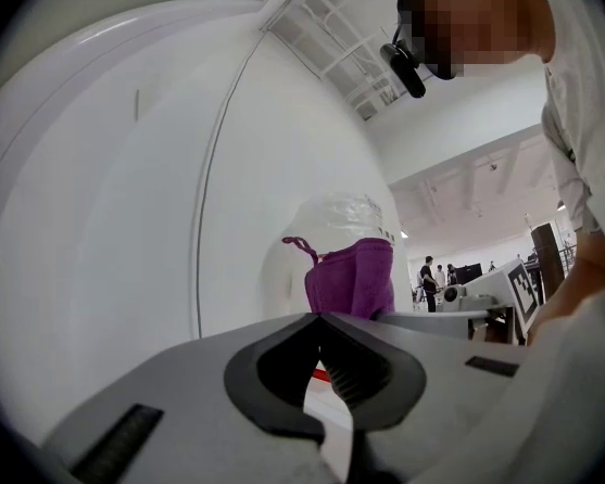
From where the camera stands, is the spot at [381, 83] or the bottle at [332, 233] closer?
The nearer one is the bottle at [332, 233].
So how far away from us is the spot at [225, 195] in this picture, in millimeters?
That's 435 mm.
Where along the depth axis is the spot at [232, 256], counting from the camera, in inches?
16.6 in.
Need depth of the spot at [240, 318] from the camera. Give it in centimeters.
It's about 39.7 cm away.
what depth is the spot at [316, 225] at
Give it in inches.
I'd estimate 16.2 in.
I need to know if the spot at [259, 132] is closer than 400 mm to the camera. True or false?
false
